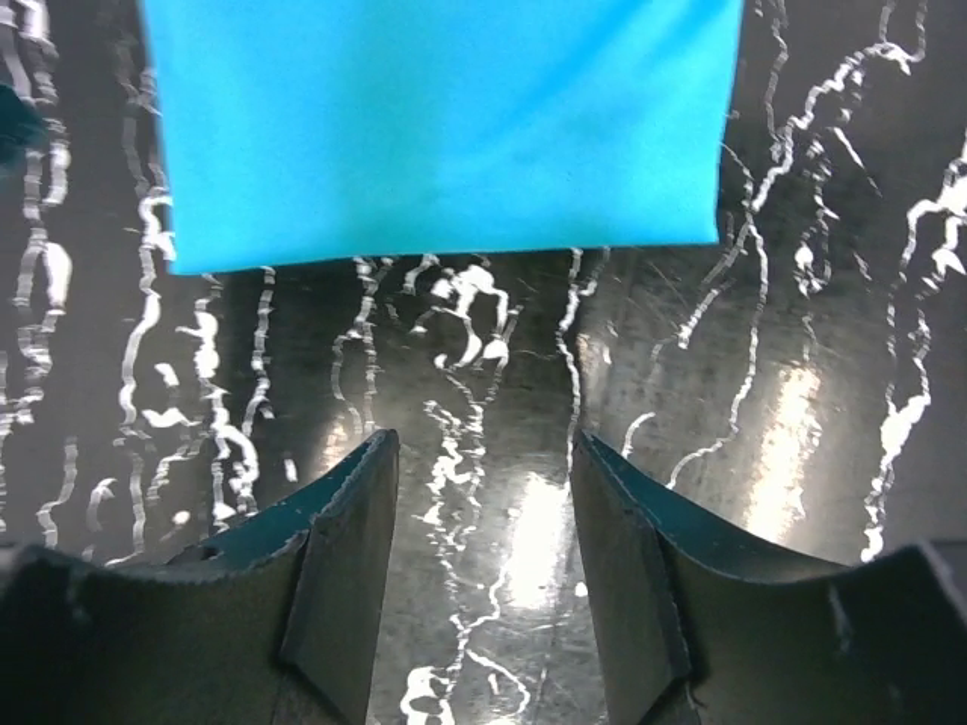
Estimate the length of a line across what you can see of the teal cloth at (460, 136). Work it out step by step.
Actual size ≈ 20.5 cm
Edges: (163, 136), (721, 136)
Size in pixels = 721 − 163 = 558 px
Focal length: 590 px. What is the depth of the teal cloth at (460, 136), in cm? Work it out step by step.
Distance = focal length × actual size ÷ size in pixels = 590 × 20.5 ÷ 558 = 21.7 cm
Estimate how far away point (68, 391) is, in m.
0.265
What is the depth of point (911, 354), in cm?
24.3
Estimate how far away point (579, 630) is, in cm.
27.4
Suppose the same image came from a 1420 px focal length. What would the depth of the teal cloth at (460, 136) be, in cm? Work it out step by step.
Distance = focal length × actual size ÷ size in pixels = 1420 × 20.5 ÷ 558 = 52.2 cm
